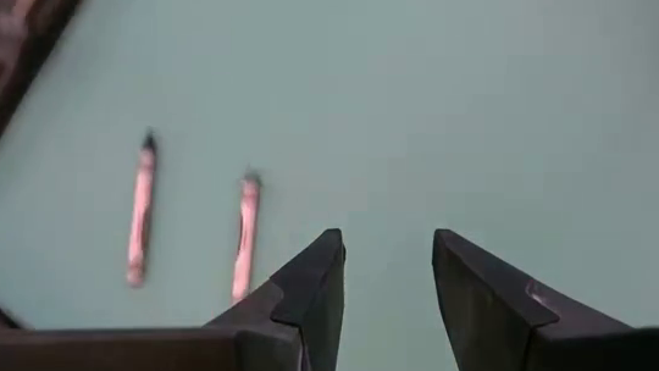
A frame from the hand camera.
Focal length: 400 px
[request] Estimate the true distance between pixel (557, 87) and pixel (126, 280). Reply in plain English.
[reply] From pixel (557, 87) to pixel (126, 280) it is 29.2cm.
[request] How far is pixel (557, 87) from me, looking through this camera? Reply in plain English.
[reply] Judging by eye, pixel (557, 87) is 22.6cm from the camera.
[request] Work out how far pixel (66, 161) is from the camera's viewpoint. Reply in plain English.
[reply] The depth of pixel (66, 161) is 28.0cm.
[request] Estimate the distance between the camera and pixel (245, 73). Reply in plain English.
[reply] The image puts pixel (245, 73) at a depth of 26.4cm.
[request] From this vantage point, how far off is pixel (205, 265)? Reply in plain English.
[reply] The camera sees pixel (205, 265) at a depth of 25.1cm.
[request] Estimate the distance between the camera and pixel (126, 280). Reply in plain English.
[reply] Pixel (126, 280) has a depth from the camera of 25.9cm.
